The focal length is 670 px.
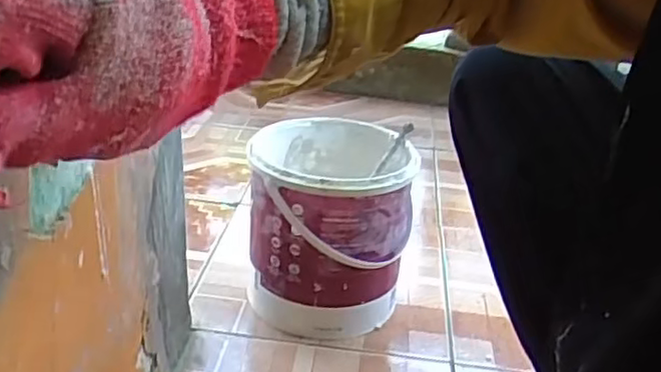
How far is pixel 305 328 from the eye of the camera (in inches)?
28.40

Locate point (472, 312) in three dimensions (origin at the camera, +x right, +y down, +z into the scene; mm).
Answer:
(170, 152, 799)

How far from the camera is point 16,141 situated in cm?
17.9

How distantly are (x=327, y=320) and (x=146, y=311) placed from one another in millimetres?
225

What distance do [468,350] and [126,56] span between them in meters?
0.618

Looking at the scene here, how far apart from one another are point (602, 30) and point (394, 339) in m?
0.491

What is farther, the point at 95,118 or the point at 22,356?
the point at 22,356

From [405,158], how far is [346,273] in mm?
155

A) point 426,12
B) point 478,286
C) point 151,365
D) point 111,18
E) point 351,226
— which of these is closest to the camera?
point 111,18

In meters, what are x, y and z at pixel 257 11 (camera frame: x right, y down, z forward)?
(-0.027, -0.065, 0.246)

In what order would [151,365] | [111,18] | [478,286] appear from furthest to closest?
[478,286] > [151,365] > [111,18]

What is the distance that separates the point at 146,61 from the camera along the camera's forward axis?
7.64 inches

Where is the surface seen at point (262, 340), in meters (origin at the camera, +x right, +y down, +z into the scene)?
(-0.073, 0.167, 0.720)

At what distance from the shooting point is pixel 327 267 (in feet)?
2.259

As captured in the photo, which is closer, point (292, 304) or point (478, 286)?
point (292, 304)

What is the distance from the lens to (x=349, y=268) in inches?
27.32

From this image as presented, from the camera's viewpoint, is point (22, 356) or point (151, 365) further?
point (151, 365)

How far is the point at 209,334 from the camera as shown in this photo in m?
0.722

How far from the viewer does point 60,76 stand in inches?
7.40

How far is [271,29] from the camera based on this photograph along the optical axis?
0.824ft

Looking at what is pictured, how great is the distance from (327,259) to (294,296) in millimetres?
60

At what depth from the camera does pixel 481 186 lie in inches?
18.22

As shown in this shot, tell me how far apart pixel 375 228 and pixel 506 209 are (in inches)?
9.18
